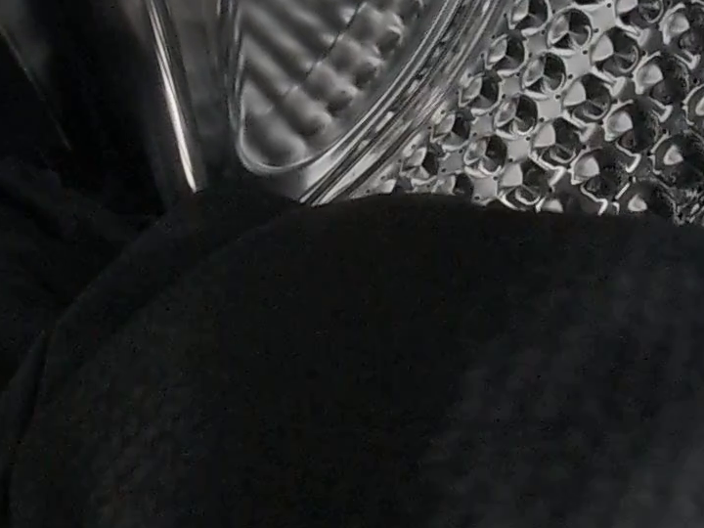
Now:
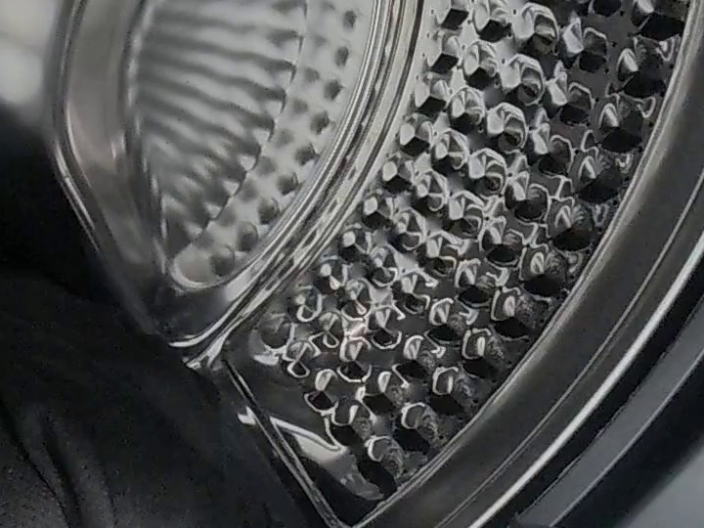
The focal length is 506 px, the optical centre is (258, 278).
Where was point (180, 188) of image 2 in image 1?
[260, 25]
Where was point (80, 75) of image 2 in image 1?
out of view
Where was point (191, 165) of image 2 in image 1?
[275, 0]
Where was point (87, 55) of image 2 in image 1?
out of view
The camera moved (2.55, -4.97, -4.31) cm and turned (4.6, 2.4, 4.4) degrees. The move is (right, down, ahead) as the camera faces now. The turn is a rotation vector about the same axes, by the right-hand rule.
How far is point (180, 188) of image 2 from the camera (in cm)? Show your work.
Same point in image 1: (260, 25)
Lens distortion: too large to triangulate
Estimated depth ≈ 27.1 cm
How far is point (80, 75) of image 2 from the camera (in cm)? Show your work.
Same point in image 1: out of view, so can't triangulate
Estimated depth ≈ 19.7 cm
